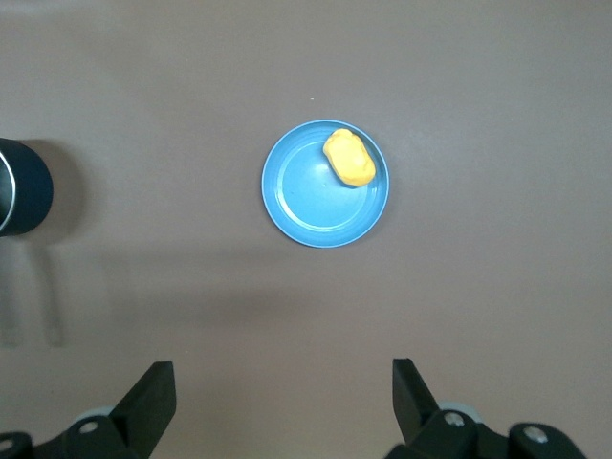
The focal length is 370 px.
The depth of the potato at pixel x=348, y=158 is 55 centimetres.
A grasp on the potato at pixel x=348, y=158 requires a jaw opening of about 5 centimetres.
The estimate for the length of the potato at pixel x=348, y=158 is 9 centimetres.
